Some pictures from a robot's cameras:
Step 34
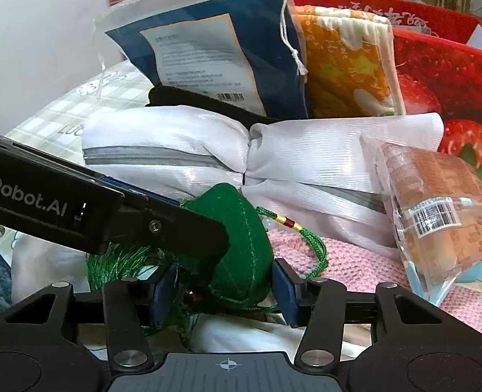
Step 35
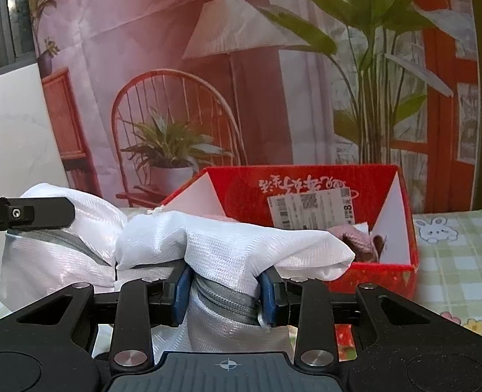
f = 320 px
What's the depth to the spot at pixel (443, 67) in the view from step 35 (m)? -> 0.461 meters
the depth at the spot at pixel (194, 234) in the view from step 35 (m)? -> 0.123 meters
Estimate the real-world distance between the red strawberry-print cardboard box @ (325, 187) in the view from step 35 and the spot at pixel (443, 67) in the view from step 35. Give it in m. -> 0.333 meters
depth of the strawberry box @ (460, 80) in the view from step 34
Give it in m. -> 0.191 meters
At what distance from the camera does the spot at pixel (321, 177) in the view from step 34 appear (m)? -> 0.189 meters
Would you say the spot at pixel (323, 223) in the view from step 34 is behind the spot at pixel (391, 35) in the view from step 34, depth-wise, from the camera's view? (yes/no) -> yes
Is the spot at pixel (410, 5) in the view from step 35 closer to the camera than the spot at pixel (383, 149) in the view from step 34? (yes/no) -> no
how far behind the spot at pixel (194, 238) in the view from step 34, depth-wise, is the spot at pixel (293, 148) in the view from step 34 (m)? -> 0.080 meters
